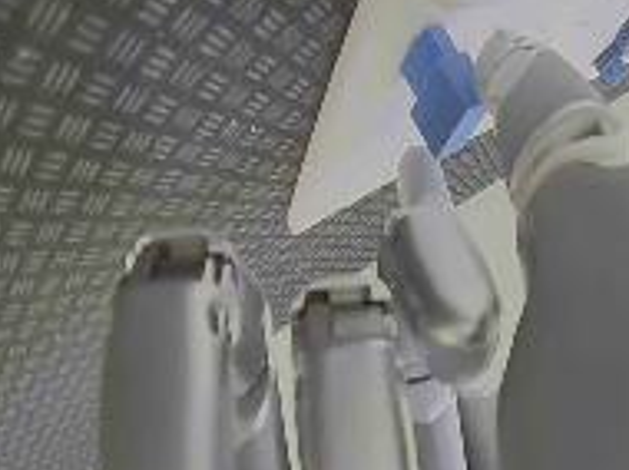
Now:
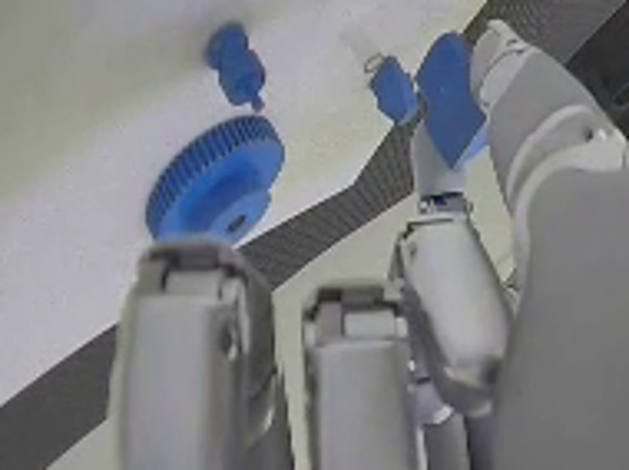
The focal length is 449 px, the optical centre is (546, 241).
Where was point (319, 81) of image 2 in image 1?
out of view
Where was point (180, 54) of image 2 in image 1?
out of view
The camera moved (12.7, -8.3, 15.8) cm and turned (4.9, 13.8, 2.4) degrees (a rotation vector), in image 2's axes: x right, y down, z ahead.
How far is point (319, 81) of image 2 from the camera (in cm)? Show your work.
In image 1: out of view, so can't triangulate
Depth by eye ≈ 17.0 cm
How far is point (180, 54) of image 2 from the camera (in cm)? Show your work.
In image 1: out of view, so can't triangulate
Depth by eye ≈ 9.4 cm
